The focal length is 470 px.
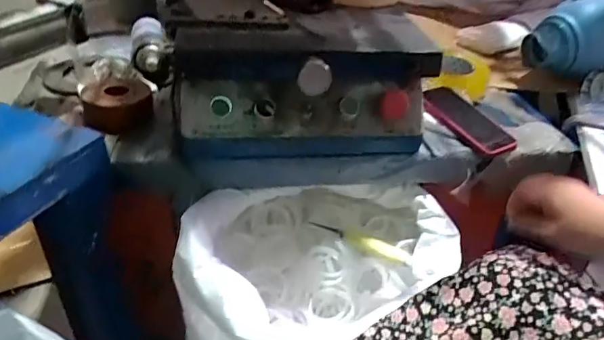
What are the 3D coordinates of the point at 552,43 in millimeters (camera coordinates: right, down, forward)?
(432, -219, 814)

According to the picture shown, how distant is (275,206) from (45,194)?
361 mm

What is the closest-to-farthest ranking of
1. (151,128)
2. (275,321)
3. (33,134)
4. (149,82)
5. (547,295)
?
(547,295) < (33,134) < (275,321) < (151,128) < (149,82)

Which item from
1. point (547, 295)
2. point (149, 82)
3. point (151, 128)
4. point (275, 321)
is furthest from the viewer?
point (149, 82)

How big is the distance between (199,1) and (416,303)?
0.668 metres

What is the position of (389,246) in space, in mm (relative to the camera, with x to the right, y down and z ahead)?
(131, 115, 712)

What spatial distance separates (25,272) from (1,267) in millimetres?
53

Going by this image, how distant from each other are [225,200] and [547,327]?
419mm

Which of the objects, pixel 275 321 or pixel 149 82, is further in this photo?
pixel 149 82

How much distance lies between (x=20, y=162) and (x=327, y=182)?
39.3 centimetres

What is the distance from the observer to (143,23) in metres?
0.888

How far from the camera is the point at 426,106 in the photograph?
0.751 metres

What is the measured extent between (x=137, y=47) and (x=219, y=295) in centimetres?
51.0

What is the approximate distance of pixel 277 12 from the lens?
696 millimetres

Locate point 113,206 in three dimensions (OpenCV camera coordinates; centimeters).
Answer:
(-27.3, 5.3, 68.3)

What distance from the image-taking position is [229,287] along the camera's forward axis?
1.776ft

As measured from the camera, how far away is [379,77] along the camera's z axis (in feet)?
2.063

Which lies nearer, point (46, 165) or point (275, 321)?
point (46, 165)

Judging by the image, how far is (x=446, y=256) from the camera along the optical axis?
658 mm

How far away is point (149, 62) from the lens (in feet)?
2.682

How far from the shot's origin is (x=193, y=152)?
0.647 meters

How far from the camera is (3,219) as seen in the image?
45.6cm

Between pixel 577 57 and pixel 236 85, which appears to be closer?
pixel 236 85
